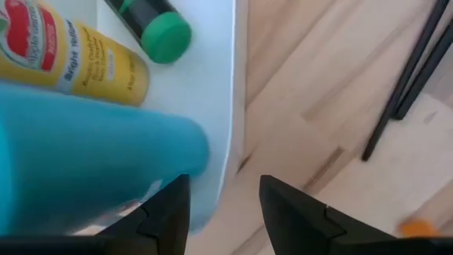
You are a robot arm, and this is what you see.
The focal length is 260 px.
If the green paint bottle at <158, 27> tows the yellow bottle at <16, 43> behind it, which way is the pair heading in the image, left or right?
Answer: Right
Towing the yellow bottle at <16, 43> and the green paint bottle at <158, 27> away from the lens together, is the green paint bottle at <158, 27> the trailing one?
Answer: No
If you cropped inward from the left edge of this photo, which would be cut off first, the yellow bottle at <16, 43> or the green paint bottle at <158, 27>?
Answer: The yellow bottle
